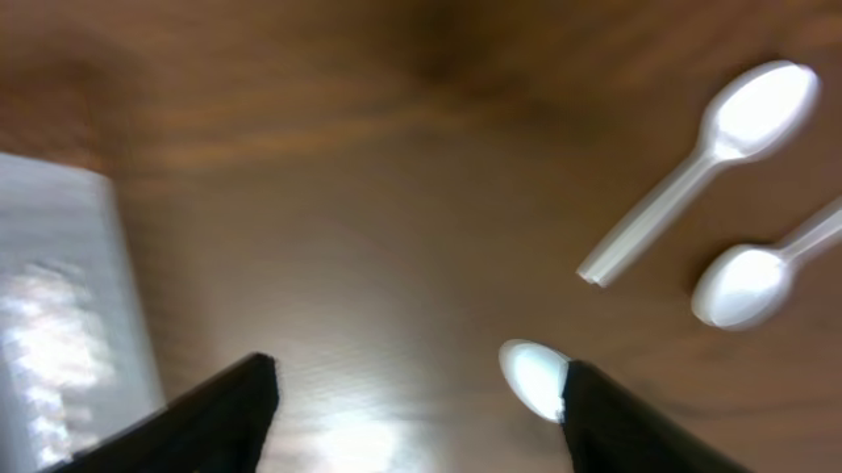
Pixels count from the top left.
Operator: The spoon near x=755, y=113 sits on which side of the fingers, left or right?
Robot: Right
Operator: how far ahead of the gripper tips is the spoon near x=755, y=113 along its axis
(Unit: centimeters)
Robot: Around 19.2 centimeters
